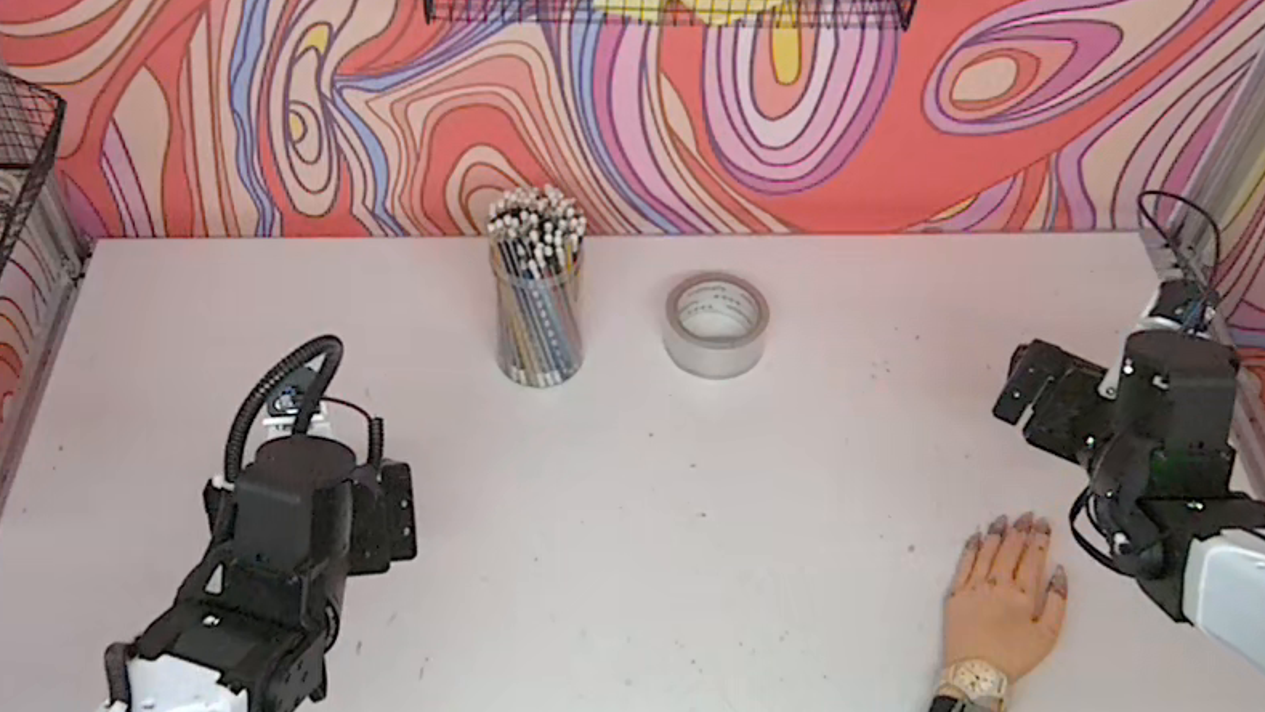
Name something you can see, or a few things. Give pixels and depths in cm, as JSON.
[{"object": "clear tape roll", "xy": [712, 323], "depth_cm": 115.1}]
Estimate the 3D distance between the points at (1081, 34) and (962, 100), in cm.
11.8
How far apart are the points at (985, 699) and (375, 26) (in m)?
0.772
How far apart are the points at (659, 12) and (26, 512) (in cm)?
68.9
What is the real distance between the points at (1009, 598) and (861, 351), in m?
0.300
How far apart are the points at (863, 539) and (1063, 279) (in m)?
0.402
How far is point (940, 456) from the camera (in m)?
1.062
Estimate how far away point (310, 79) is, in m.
1.117
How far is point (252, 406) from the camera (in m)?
0.626
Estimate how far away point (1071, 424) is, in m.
0.824
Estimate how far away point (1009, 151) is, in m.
1.195
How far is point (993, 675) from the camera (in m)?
0.874
